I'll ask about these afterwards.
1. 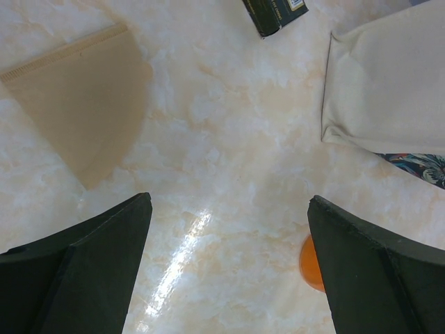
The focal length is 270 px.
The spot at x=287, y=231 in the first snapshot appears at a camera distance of 357 millimetres.
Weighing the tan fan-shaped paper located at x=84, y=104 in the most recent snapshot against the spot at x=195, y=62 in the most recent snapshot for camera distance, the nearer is the tan fan-shaped paper located at x=84, y=104 in the most recent snapshot.
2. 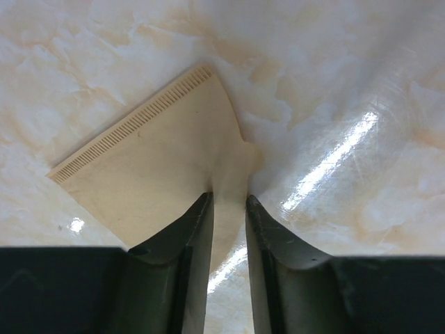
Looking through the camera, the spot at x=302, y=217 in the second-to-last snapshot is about 366 millimetres away.
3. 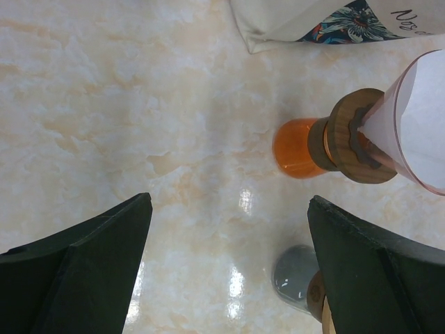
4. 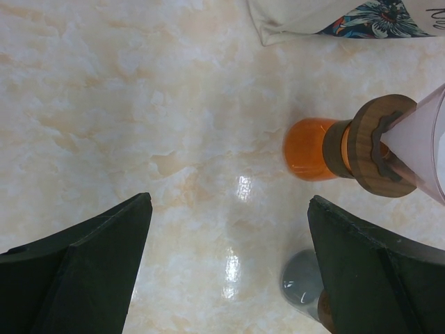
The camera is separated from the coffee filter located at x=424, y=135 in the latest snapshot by 180 millimetres.
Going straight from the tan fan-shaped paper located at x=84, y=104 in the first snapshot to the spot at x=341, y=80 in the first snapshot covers 298 millimetres.
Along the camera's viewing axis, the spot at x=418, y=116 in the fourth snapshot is 195 millimetres out.
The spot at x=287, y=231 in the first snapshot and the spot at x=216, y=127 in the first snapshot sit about 167 millimetres from each other.
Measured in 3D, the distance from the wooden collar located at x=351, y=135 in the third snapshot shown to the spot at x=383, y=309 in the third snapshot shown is 221 millimetres.
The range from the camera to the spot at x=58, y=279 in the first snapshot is 70 millimetres.
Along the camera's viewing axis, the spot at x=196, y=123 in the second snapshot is 131 millimetres out.
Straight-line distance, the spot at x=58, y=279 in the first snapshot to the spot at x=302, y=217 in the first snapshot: 332 millimetres.
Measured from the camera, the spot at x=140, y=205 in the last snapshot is 133 millimetres away.
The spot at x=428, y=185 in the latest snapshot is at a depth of 186 millimetres.
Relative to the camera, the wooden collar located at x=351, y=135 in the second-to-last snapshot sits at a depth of 268 millimetres.
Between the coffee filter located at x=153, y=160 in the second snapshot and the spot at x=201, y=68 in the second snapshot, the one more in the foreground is the spot at x=201, y=68 in the second snapshot.
